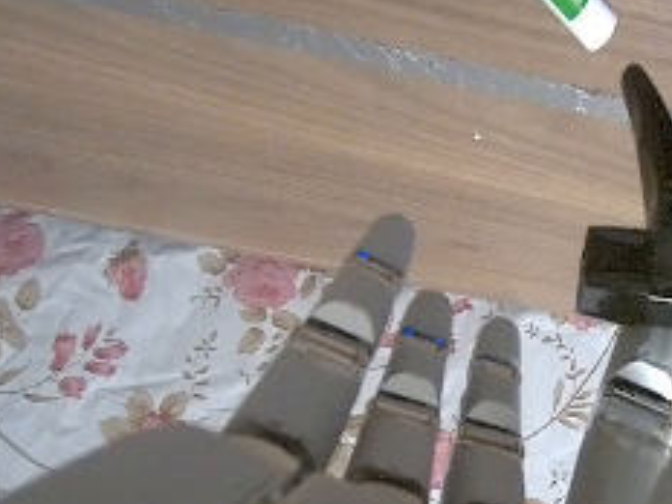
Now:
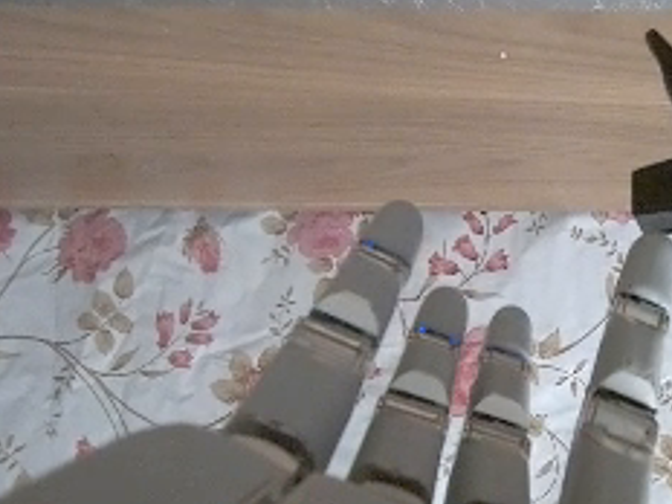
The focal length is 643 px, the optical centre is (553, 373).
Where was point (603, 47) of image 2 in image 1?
[581, 151]
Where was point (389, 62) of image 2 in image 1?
[357, 120]
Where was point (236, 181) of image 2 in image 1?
[178, 210]
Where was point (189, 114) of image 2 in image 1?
[133, 130]
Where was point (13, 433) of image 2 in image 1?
out of view
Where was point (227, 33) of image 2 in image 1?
[185, 54]
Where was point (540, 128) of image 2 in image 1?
[507, 219]
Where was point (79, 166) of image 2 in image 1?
[4, 161]
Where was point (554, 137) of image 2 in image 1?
[521, 231]
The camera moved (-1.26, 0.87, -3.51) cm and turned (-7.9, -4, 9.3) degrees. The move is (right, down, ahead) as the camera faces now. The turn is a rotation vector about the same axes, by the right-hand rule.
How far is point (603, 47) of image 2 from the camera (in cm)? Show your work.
Same point in image 1: (581, 151)
Lens distortion: small, but non-square pixels can throw off triangulation
Estimated depth ≈ 40.0 cm
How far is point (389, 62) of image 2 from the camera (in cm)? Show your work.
Same point in image 1: (357, 120)
Lens distortion: small, but non-square pixels can throw off triangulation
Estimated depth ≈ 40.5 cm
